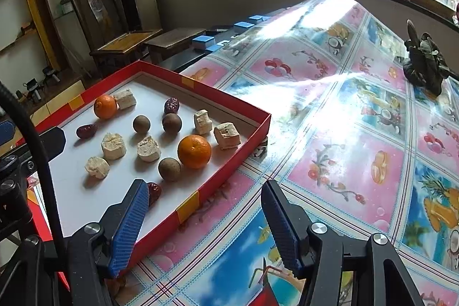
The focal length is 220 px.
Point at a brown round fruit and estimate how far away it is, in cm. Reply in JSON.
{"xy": [168, 168], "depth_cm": 20.6}
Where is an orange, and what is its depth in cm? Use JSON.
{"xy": [195, 151], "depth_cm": 21.0}
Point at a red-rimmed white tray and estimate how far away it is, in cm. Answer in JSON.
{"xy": [83, 199], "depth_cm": 20.6}
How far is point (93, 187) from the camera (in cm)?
21.6
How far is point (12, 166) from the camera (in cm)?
7.7
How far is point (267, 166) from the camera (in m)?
0.227
